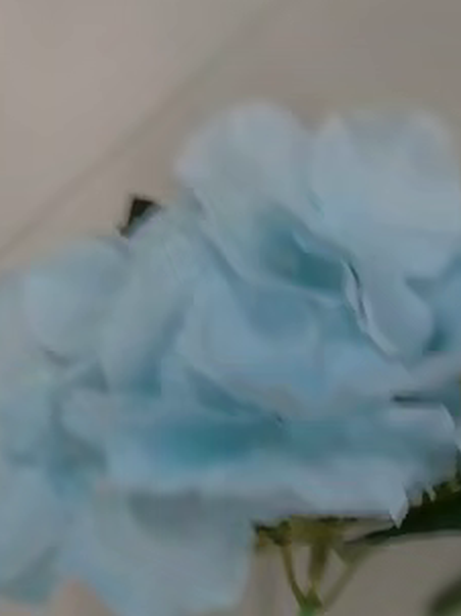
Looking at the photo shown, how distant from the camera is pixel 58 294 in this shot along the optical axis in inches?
6.65

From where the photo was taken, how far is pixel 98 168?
272mm

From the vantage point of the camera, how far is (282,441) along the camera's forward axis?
137 mm

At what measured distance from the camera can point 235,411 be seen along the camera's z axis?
0.140 meters

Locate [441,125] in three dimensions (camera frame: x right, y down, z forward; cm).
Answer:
(5.9, -5.1, 22.7)

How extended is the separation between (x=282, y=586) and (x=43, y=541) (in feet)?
0.338

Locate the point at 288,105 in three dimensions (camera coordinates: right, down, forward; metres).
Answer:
(0.018, -0.059, 0.246)

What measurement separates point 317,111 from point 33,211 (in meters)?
0.102

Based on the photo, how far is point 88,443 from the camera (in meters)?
0.150

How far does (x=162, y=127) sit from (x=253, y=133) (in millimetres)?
87

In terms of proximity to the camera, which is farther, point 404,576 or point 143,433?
point 404,576

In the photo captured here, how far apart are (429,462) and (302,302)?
38 millimetres

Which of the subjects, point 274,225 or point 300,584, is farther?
point 300,584

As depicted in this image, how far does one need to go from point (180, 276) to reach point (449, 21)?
0.416 feet

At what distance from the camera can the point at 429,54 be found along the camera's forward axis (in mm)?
231

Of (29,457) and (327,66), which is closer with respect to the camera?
(29,457)

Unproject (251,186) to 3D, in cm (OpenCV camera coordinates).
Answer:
(0.5, -2.4, 16.9)

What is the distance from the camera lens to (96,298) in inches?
6.50

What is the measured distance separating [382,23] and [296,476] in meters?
0.156

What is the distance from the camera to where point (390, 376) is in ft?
0.476

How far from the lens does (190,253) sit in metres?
0.158
